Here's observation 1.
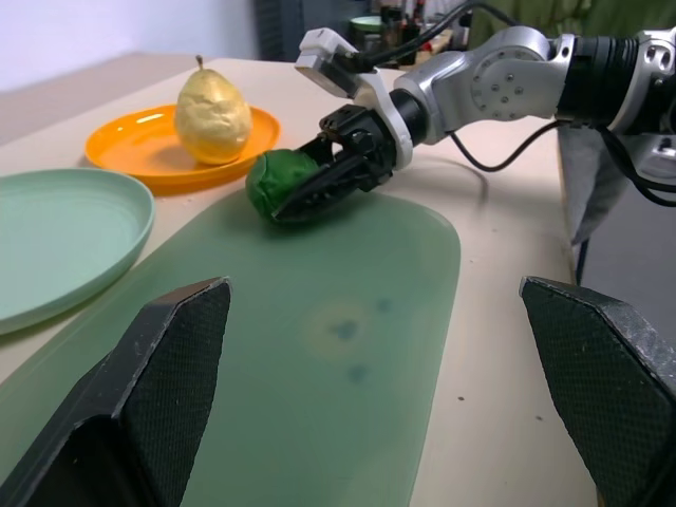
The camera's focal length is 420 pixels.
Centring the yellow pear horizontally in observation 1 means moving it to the right.
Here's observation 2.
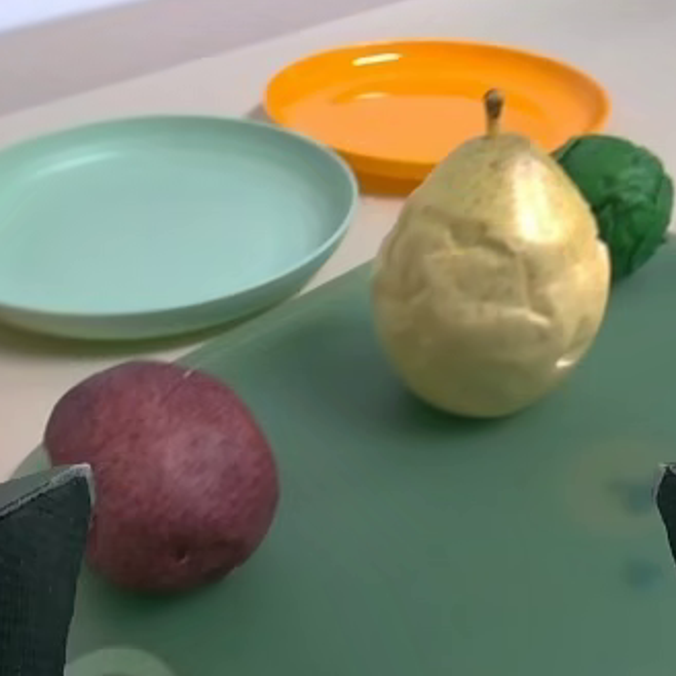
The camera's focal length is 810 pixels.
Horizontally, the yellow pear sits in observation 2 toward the right.
